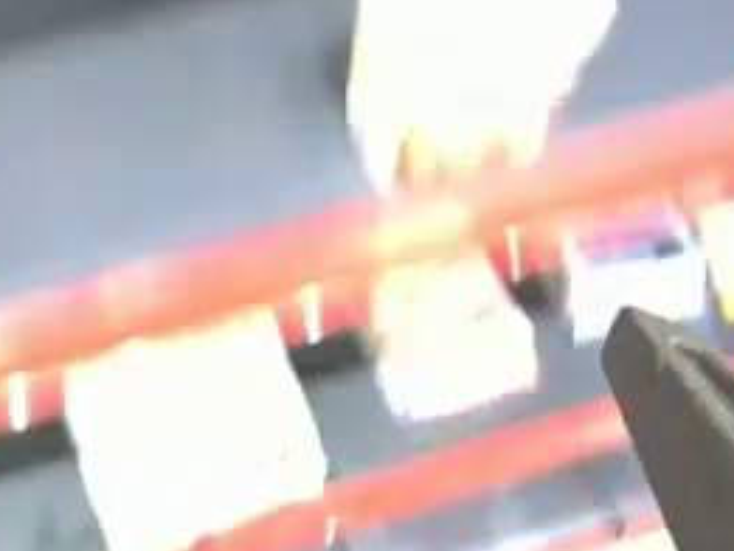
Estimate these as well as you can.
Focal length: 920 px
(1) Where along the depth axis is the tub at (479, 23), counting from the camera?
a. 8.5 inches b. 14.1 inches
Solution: b. 14.1 inches
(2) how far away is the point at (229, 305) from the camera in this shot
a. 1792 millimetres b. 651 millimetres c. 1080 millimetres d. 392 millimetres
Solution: d. 392 millimetres
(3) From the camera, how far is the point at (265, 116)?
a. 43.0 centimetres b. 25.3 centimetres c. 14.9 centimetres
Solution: a. 43.0 centimetres
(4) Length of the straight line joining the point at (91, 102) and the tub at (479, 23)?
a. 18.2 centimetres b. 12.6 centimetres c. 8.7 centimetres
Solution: a. 18.2 centimetres
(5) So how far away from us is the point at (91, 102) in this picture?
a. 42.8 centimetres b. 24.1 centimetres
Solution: a. 42.8 centimetres
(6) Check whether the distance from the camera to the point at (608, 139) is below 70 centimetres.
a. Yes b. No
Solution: a. Yes
